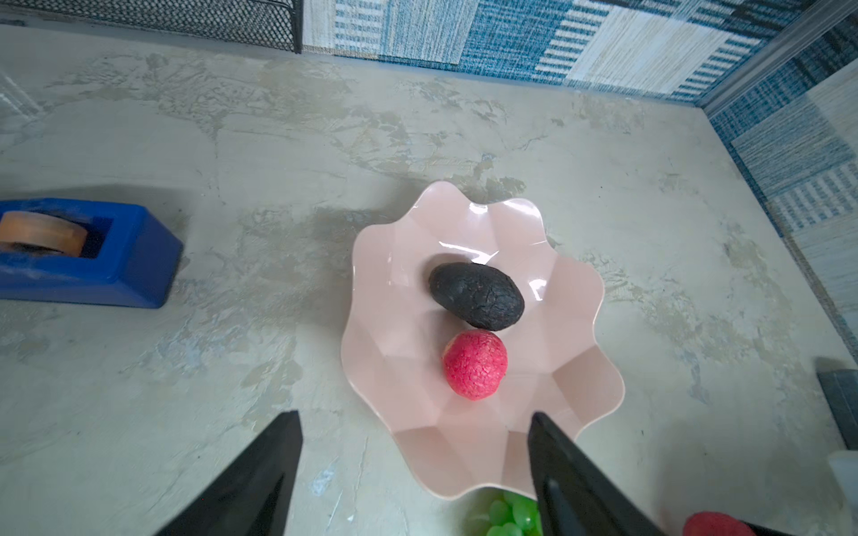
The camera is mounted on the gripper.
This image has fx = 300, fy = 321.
in the photo, which way should the gripper shift sideways to get out of the way of the avocado? -> Left.
Quick question: does the bowl at (460, 440) need to move left to line up with the motionless gripper? (yes/no) -> Yes.
Judging by the image, which way, down or up, should the bowl at (460, 440) go to reach the avocado? -> Up.
